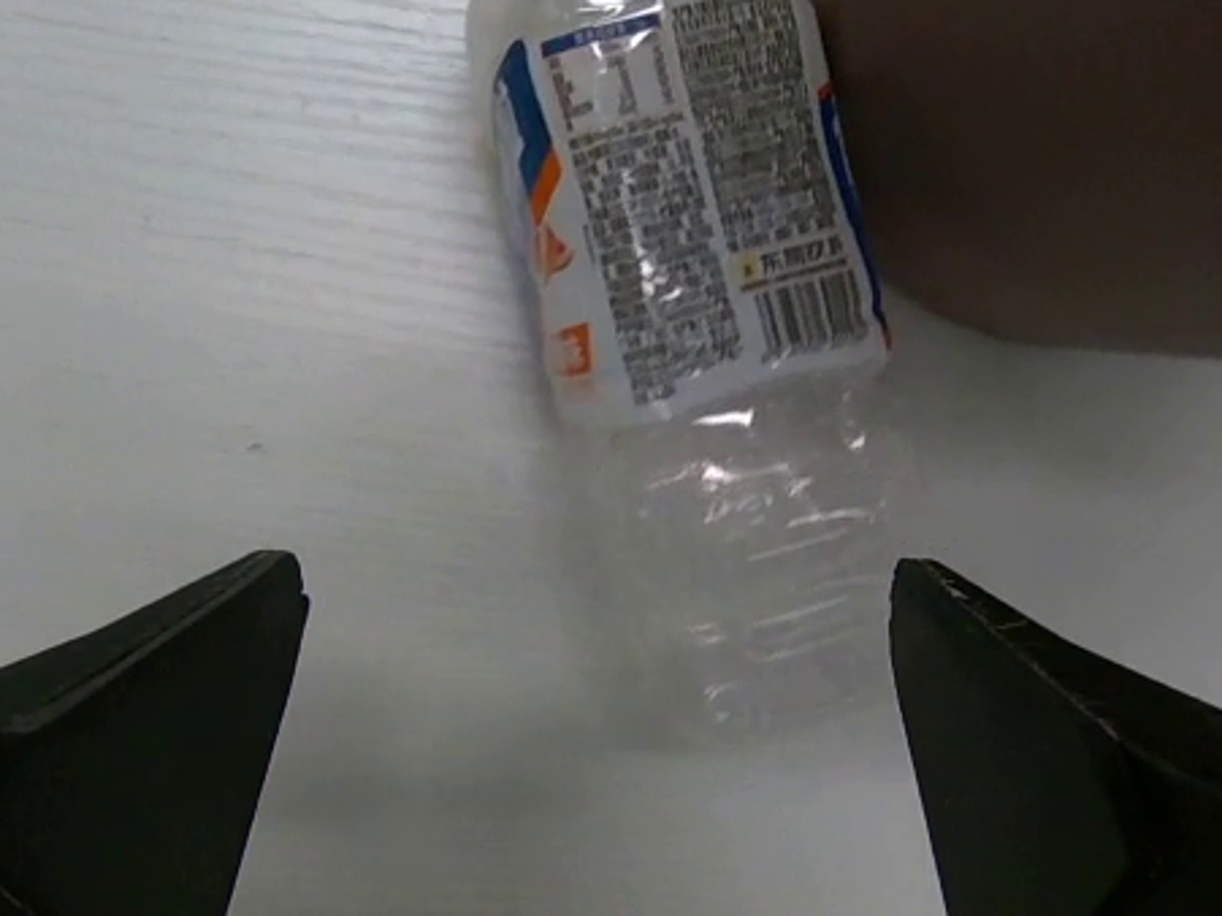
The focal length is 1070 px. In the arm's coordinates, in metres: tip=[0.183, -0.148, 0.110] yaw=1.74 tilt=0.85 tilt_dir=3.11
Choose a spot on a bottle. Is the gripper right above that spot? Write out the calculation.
Bottle: pixel (643, 44)
Where the gripper would land: (508, 508)
Gap right in the picture ≈ 0.016 m
Gap up in the picture ≈ 0.088 m
Picture right, in the arm's axes = (cos(yaw), sin(yaw)) = (cos(1.74), sin(1.74)) = (-0.168, 0.986)
Picture up, in the arm's axes = (-sin(yaw), cos(yaw)) = (-0.986, -0.168)
Move = gap right × picture right + gap up × picture up = 0.016 × (-0.168, 0.986) + 0.088 × (-0.986, -0.168) = (-0.089, 0.001) m
New position = tip + move = (0.183, -0.148) + (-0.089, 0.001) = (0.094, -0.147) m
Length of the move = √((-0.089)² + 0.001²) = 0.089 m
Lined up (within 0.02 m)? 0.089 ≥ 0.02, so no
